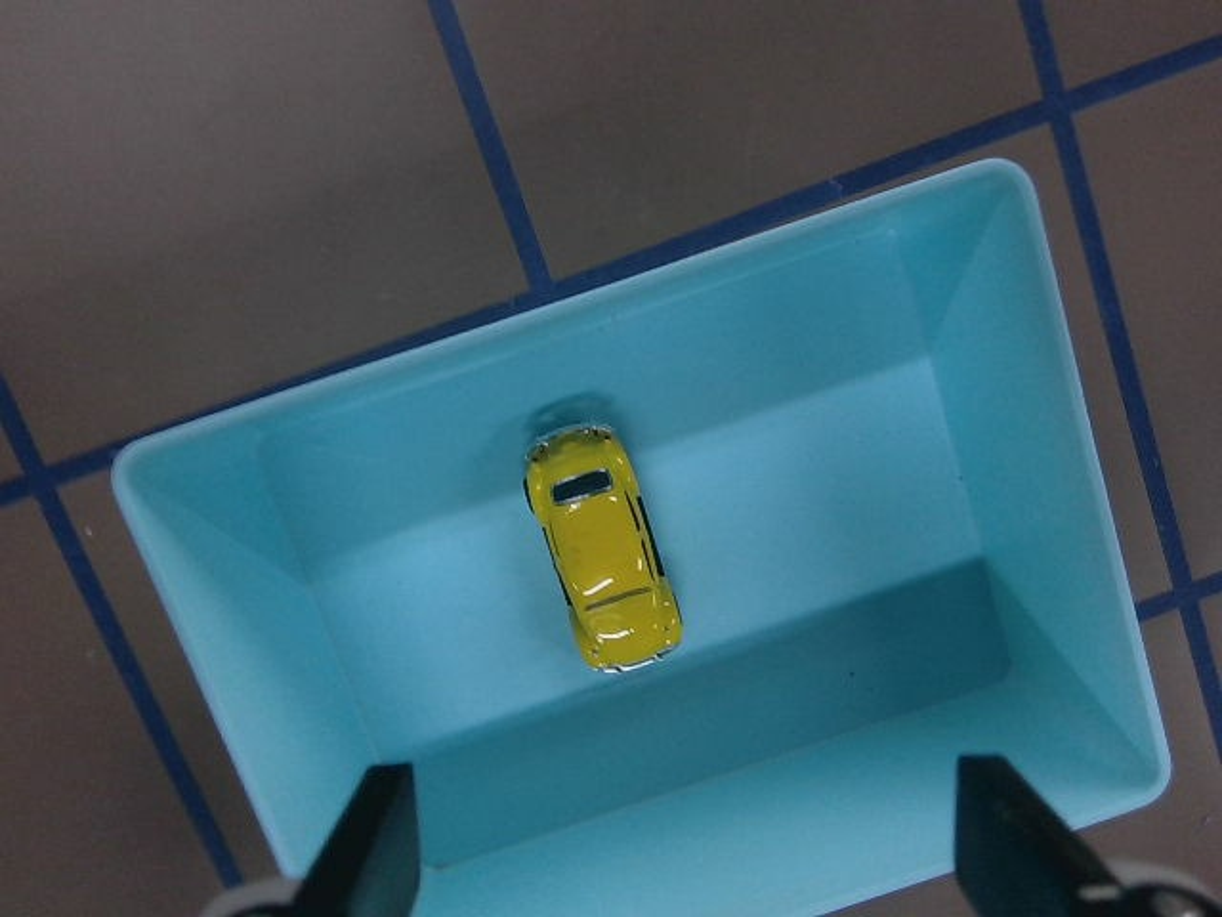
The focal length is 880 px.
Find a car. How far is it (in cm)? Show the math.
Location: (583, 491)
Edges: (562, 428), (641, 666)
Size in pixels = sqrt((641 - 562)^2 + (666 - 428)^2) = 251 px
Actual size: about 11.2 cm
Depth = focal length * actual size / size in pixels = 880 * 11.2 / 251 = 39.3 cm
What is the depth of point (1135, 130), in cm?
39.1
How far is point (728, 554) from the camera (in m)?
0.409
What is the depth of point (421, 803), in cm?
42.1
